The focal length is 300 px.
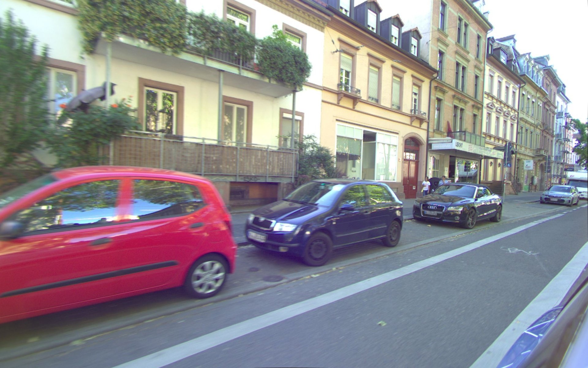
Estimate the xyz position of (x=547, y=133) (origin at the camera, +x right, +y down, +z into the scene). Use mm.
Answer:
(36113, -6345, 42643)

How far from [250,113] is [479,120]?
23.9m

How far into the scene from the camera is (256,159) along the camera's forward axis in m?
10.0

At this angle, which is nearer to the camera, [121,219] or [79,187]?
[79,187]

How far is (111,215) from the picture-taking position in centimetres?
307

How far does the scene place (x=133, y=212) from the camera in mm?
3264

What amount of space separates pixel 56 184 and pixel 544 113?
175 ft

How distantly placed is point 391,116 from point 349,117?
3718 millimetres

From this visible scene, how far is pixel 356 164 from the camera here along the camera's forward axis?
57.2 ft

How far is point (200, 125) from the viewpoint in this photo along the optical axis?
405 inches

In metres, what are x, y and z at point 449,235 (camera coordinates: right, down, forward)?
(4.30, 1.44, 8.20)

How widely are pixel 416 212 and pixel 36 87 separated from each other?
10.9m

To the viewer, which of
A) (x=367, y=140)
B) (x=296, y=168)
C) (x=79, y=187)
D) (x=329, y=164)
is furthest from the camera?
(x=367, y=140)

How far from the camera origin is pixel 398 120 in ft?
59.7

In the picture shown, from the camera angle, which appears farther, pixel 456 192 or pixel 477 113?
pixel 477 113

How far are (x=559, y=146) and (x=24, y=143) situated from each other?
6498 centimetres

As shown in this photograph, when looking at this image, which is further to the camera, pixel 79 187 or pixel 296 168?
pixel 296 168

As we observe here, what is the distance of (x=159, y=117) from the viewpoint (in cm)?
824

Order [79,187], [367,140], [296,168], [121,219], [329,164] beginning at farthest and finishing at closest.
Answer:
[367,140]
[329,164]
[296,168]
[121,219]
[79,187]

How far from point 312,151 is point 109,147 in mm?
8327

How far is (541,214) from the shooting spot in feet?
46.6

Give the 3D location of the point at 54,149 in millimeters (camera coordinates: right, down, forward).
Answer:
(-4852, -609, 6271)

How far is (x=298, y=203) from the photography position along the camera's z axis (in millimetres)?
5704
